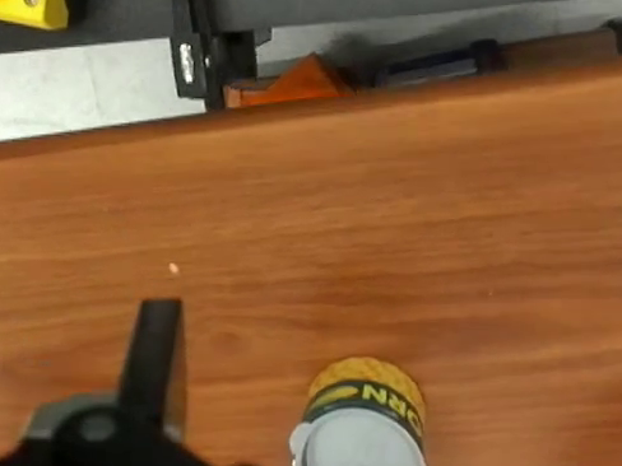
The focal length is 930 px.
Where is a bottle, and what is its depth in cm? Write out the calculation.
Location: (366, 388)
Endpoints: (290, 451), (424, 442)
Span in pixels = √((424 - 290)² + (451 - 442)²) = 134 px
Real span ≈ 6.7 cm
Depth = focal length · real span / span in pixels = 930 · 6.7 / 134 = 46.5 cm
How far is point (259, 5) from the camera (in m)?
0.512
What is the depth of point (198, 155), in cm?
48.8
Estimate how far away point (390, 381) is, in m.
0.478
